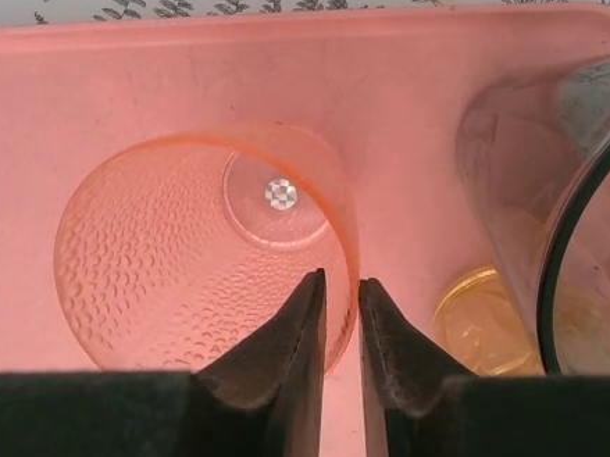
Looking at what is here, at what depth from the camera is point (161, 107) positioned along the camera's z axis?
0.222 m

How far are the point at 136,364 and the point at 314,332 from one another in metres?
0.071

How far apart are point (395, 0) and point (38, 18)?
0.454 ft

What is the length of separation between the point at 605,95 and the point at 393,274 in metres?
0.150

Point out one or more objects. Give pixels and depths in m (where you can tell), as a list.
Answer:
- tray (40, 95): 0.225 m
- clear dimpled glass (200, 254)
- amber glass (492, 324)

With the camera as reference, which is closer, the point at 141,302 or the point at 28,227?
the point at 141,302

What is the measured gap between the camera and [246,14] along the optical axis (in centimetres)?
20.9

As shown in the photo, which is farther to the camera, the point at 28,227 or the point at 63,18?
the point at 28,227

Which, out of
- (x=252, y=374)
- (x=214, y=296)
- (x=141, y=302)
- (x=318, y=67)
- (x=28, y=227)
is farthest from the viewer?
(x=28, y=227)

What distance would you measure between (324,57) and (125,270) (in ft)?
0.360

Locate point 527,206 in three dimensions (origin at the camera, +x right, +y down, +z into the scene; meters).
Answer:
(0.045, -0.004, 0.107)

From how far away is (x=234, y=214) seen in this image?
0.746 feet

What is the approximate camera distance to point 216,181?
0.704 feet

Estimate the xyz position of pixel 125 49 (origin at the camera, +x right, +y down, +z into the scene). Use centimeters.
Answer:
(-6.9, -7.0, 21.6)

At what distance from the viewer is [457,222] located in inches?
8.99

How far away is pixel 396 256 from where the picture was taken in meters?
0.236

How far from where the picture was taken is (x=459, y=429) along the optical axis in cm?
3.7

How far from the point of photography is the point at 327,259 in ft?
0.732
